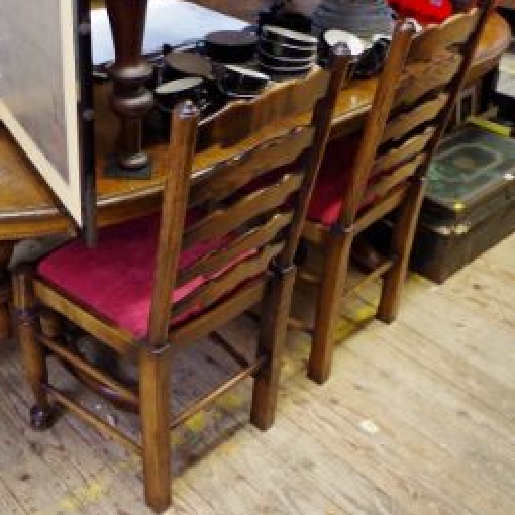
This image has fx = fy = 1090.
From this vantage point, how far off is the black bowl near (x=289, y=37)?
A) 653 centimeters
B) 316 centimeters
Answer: B
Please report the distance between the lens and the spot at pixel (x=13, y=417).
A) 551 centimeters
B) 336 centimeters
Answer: B
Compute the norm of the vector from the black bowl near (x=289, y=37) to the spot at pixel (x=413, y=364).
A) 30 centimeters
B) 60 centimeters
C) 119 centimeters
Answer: C
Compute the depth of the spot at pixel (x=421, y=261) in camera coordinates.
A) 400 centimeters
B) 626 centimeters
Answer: A
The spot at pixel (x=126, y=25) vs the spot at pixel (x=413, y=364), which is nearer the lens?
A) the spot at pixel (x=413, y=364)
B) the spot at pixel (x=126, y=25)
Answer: B
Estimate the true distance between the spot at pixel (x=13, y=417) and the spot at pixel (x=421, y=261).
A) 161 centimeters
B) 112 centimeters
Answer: A
